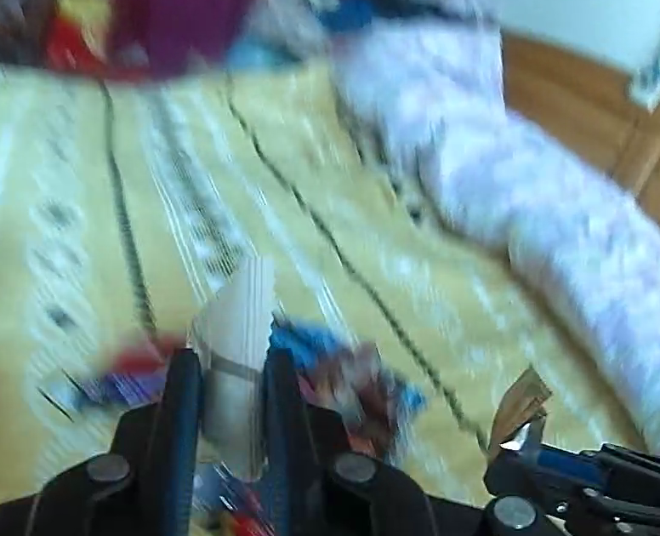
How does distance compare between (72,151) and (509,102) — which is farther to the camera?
(509,102)

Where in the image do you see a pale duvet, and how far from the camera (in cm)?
[557, 187], 91.9 cm

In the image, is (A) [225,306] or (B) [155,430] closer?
(B) [155,430]

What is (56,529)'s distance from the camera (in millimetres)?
58

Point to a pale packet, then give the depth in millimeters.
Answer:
(238, 323), 112 millimeters

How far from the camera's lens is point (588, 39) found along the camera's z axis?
4.173 ft

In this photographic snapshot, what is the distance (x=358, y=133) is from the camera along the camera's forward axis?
130.2 cm

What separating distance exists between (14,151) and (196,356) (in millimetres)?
766

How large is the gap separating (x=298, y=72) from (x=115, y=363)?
1.161 m

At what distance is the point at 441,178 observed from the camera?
101.3 centimetres

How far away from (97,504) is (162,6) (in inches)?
65.60

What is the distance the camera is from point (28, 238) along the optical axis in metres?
0.539

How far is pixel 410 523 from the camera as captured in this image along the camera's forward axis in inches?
2.75

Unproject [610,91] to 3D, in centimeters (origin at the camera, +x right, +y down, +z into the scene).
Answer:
(76.6, -44.2, 118.9)

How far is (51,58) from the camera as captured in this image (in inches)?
57.90

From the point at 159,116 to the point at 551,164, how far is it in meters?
0.830

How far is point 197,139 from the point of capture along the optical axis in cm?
103.4

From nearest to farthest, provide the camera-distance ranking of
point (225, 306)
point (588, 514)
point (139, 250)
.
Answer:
point (225, 306), point (588, 514), point (139, 250)

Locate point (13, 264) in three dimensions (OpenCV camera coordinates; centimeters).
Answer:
(-34.1, -0.1, 49.2)

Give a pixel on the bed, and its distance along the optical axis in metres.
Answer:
(30, 179), 0.646 metres
